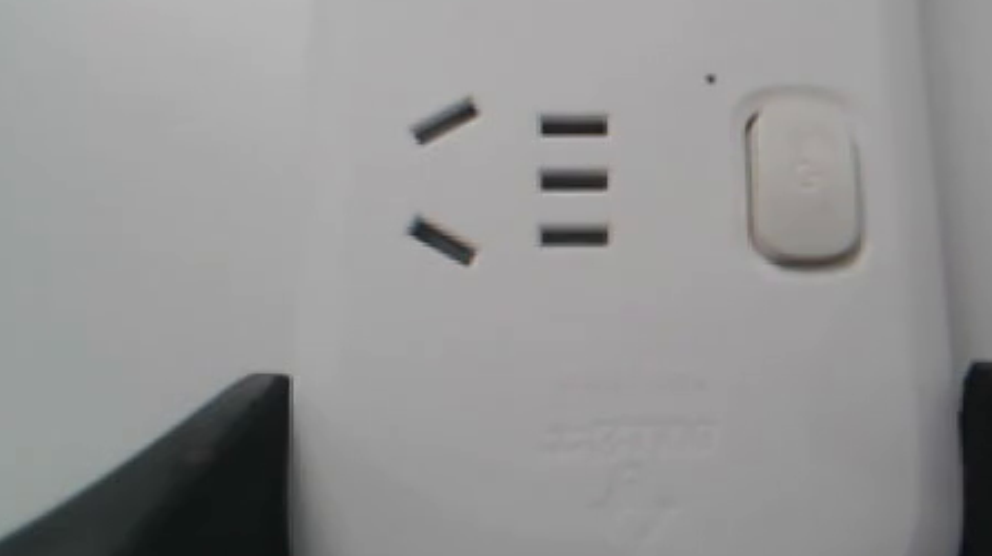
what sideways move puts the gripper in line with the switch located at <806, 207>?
right: 1.7 cm
